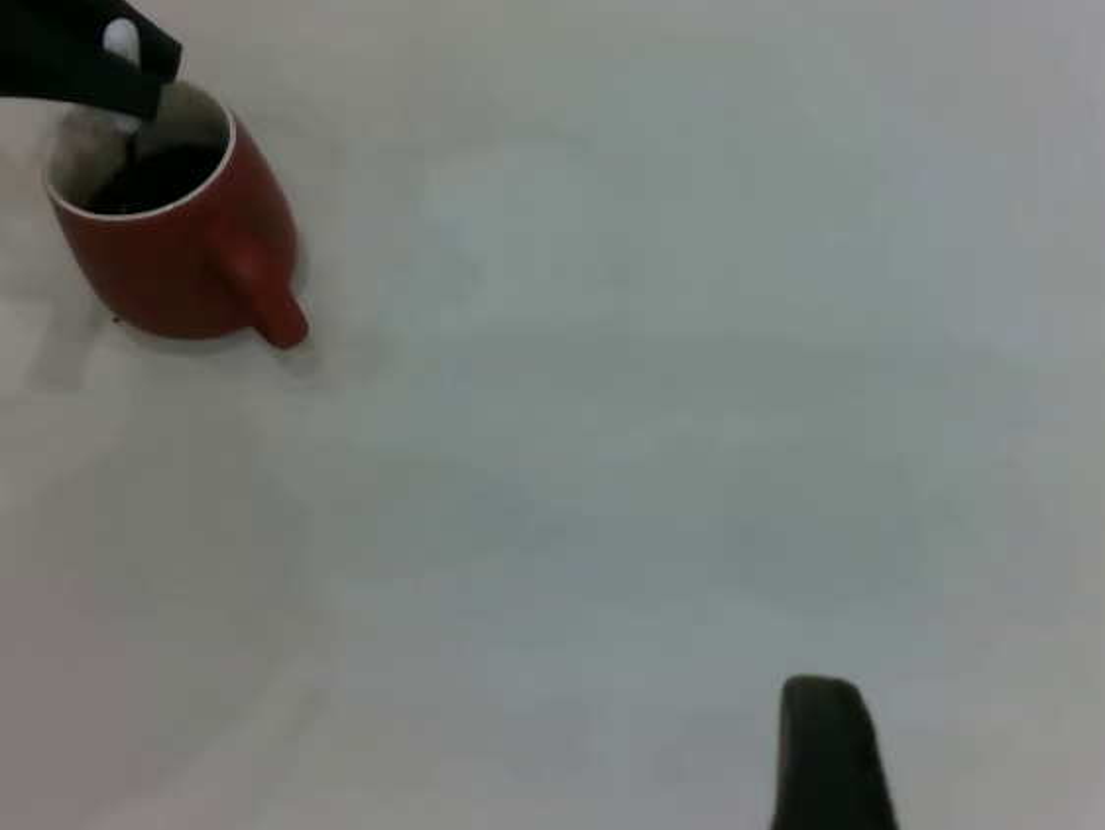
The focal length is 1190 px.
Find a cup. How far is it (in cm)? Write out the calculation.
Location: (193, 268)
Edges: (75, 256), (285, 200)
Apparent size = √((285 − 75)² + (256 − 200)²) = 217 px
True size ≈ 8.7 cm
Depth = focal length × true size / apparent size = 1190 × 8.7 / 217 = 47.7 cm
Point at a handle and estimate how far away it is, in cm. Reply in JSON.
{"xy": [242, 262], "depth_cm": 48.3}
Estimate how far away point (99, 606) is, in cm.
49.2
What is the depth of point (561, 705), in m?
0.474
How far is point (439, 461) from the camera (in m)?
0.525
